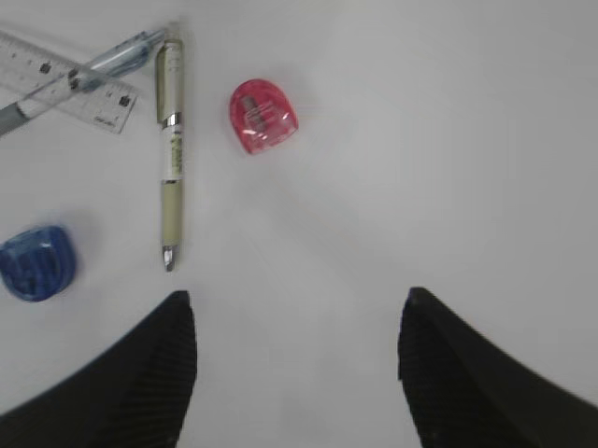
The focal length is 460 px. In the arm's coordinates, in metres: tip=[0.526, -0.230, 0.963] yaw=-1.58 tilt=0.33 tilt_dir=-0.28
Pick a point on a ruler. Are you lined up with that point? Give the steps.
Ruler: at (50, 81)
Going straight down, the gripper lands at: (265, 216)
Gap right in the picture ~ -0.126 m
Gap up in the picture ~ 0.082 m
Picture right, in the arm's axes = (cos(yaw), sin(yaw)) = (cos(-1.58), sin(-1.58)) = (-0.009, -1.000)
Picture up, in the arm's axes = (-sin(yaw), cos(yaw)) = (1.000, -0.009)
Move = gap right * picture right + gap up * picture up = -0.126 * (-0.009, -1.000) + 0.082 * (1.000, -0.009) = (0.083, 0.125) m
New position = tip + move = (0.526, -0.230) + (0.083, 0.125) = (0.609, -0.105) m
Distance to move = sqrt(0.083**2 + 0.125**2) = 0.150 m
Lined up (within 0.02 m)? 0.150 >= 0.02, so no
